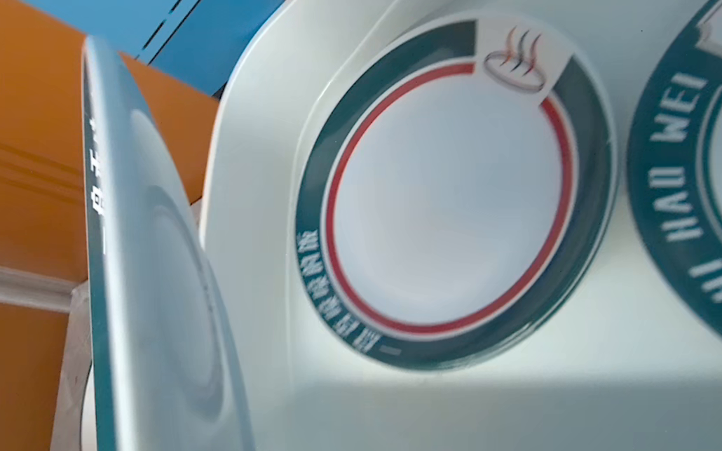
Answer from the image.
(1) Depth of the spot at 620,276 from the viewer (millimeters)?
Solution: roughly 251 millimeters
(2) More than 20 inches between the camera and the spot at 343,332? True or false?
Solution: false
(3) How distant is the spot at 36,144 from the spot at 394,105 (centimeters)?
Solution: roughly 36.6 centimeters
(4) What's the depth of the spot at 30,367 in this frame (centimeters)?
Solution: roughly 72.1 centimeters
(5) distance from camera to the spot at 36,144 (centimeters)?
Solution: roughly 42.6 centimeters
